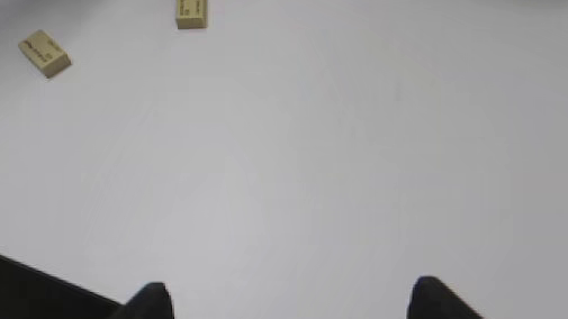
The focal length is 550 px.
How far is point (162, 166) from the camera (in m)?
0.37
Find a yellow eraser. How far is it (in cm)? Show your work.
Pixel: (43, 52)
Opposite edges: (28, 37), (61, 69)
Apparent size = √((61 − 28)² + (69 − 37)²) = 46 px
Actual size ≈ 3.3 cm
Distance from the camera = focal length × actual size ÷ apparent size = 550 × 3.3 ÷ 46 = 39.5 cm
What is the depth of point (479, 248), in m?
0.35
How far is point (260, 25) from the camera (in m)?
0.42
